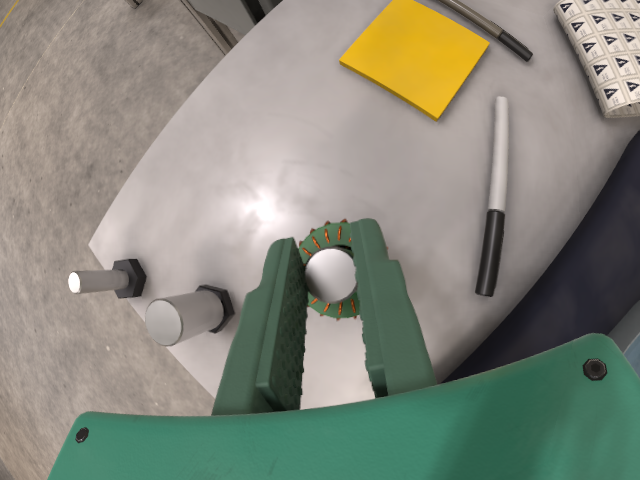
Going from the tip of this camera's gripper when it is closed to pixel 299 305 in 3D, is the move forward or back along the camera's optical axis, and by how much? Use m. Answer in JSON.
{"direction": "back", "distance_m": 0.035}

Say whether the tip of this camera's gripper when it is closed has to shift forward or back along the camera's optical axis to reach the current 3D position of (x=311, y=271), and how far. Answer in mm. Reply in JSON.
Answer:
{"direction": "back", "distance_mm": 20}

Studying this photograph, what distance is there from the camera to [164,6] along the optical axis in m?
0.784

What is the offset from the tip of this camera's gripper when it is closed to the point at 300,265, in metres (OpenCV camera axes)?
(-0.011, 0.012, -0.017)

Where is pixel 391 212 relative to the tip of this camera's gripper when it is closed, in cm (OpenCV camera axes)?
(4.3, -1.6, 6.8)

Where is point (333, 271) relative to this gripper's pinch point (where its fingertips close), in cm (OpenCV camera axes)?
(0.1, 1.4, -2.2)

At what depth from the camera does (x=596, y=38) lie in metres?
0.160

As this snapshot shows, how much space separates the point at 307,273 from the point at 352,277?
17 mm

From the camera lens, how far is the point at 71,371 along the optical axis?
0.778 metres

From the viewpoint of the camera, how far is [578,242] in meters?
0.167

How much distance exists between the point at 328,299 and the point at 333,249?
0.019 metres

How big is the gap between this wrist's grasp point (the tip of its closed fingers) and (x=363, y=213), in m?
0.077

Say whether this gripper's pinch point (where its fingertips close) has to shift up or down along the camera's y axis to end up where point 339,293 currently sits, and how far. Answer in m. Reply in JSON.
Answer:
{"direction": "down", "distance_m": 0.023}

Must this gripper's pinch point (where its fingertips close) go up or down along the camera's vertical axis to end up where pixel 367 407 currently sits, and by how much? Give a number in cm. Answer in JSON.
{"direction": "down", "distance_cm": 2.7}

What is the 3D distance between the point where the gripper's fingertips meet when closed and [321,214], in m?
0.077

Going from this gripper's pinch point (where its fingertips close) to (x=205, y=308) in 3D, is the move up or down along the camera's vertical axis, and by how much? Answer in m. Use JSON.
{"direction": "down", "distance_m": 0.045}

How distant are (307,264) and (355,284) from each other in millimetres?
20

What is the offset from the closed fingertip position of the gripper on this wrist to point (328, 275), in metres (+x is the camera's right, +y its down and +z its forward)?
(0.000, 0.016, -0.021)

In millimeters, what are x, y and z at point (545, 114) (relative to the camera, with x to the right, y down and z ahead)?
(170, -95, 197)

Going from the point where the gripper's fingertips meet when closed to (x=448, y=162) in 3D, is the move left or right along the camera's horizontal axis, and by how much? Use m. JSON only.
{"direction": "right", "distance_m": 0.083}
